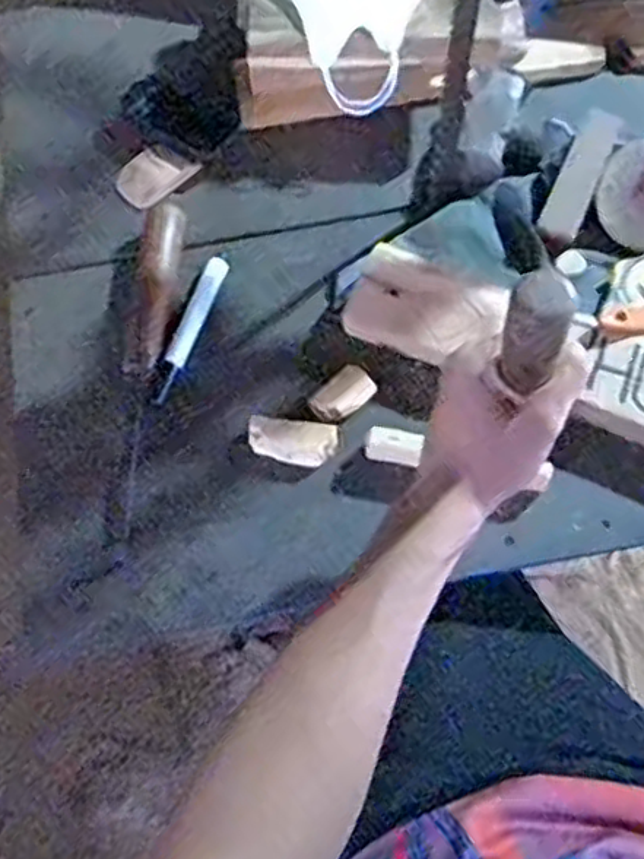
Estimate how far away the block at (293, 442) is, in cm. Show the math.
Opposite edges: (246, 435), (338, 446)
Actual size ≈ 6.8 cm
Apparent size = sqrt((338 - 246)^2 + (446 - 435)^2) = 93 px
Focal length ≈ 880 px
Depth = focal length * actual size / apparent size = 880 * 6.8 / 93 = 64.3 cm
